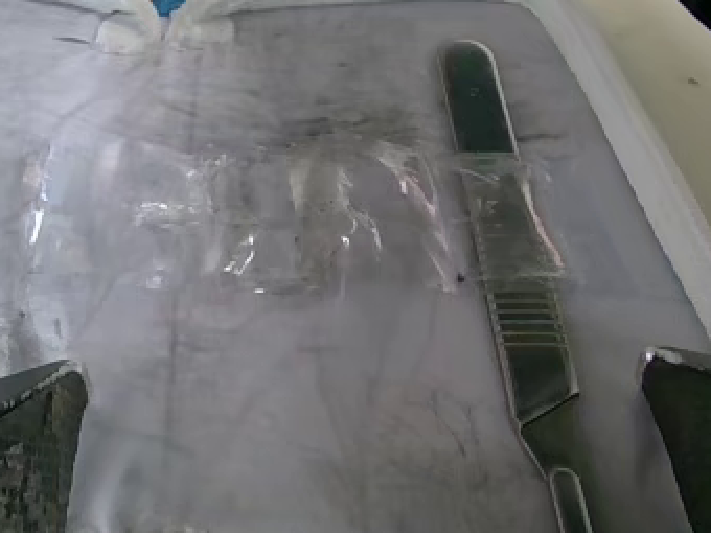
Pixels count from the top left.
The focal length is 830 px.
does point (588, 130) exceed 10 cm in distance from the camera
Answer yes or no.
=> yes
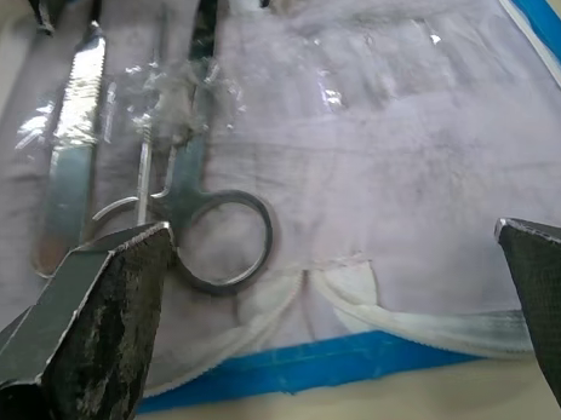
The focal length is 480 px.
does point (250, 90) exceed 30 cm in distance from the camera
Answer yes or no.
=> no
